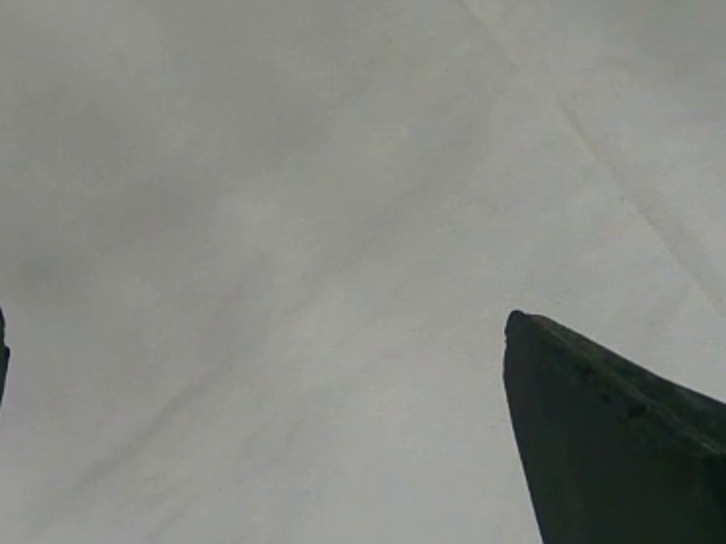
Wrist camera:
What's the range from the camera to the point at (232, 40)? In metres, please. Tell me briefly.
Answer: It's about 0.265 meters away.
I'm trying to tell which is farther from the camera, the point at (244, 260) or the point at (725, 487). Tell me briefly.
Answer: The point at (244, 260) lies farther out.
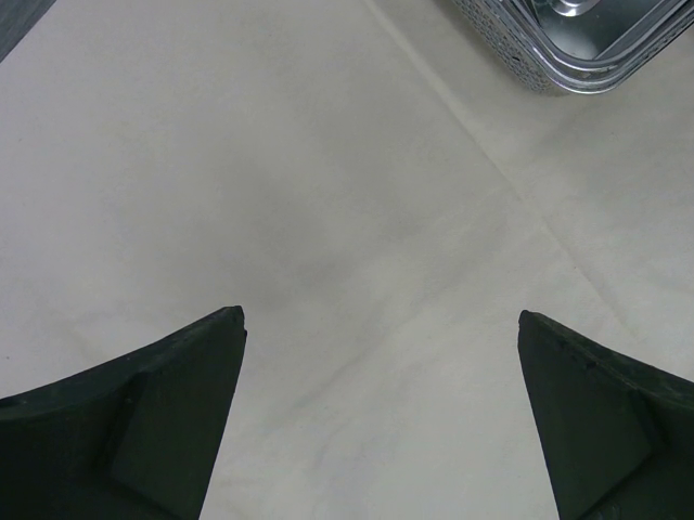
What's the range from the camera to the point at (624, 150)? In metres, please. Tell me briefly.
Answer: It's about 0.264 meters away.
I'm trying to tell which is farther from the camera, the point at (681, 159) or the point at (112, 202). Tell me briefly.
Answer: The point at (112, 202) lies farther out.
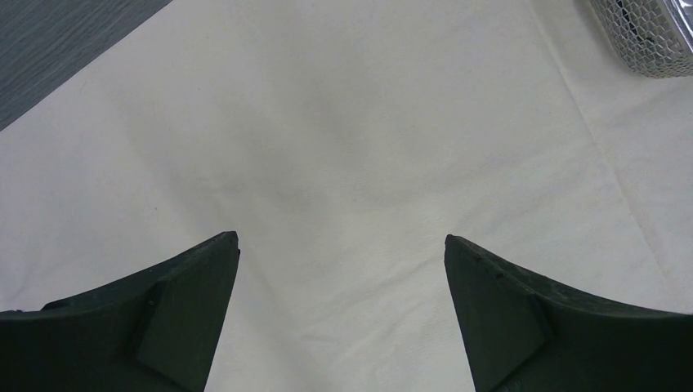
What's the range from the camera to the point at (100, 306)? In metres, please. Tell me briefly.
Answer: It's about 0.071 meters away.
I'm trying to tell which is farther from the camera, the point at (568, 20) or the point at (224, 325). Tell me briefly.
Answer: The point at (224, 325) lies farther out.
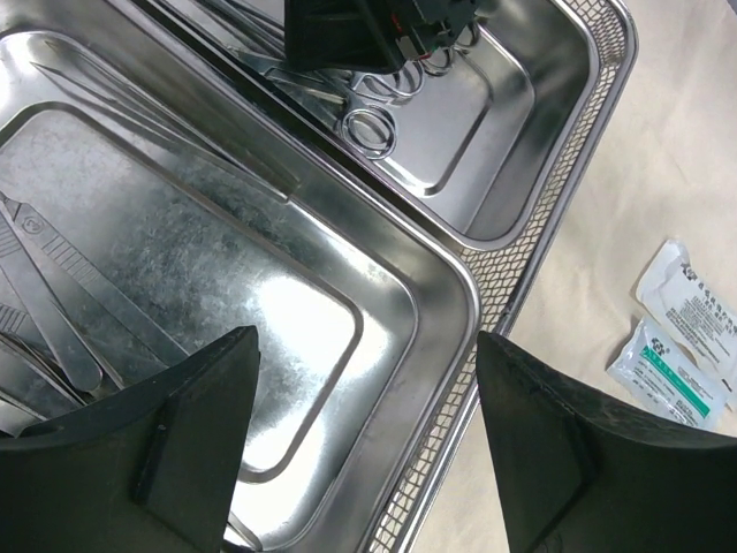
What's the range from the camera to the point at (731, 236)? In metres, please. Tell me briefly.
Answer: It's about 0.380 meters away.
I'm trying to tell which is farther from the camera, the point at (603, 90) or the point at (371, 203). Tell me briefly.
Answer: The point at (603, 90) lies farther out.
